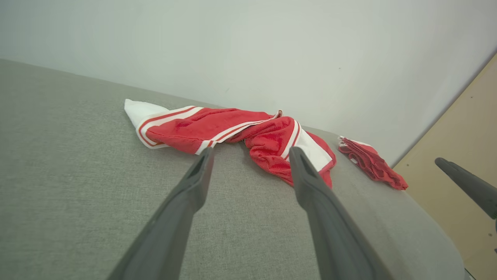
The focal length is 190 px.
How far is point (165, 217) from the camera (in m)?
0.064
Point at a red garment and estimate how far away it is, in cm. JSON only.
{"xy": [363, 154], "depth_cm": 46.3}
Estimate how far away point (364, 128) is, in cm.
94.1
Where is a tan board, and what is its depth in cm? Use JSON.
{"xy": [456, 131], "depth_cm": 95.0}
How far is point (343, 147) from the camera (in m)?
0.514
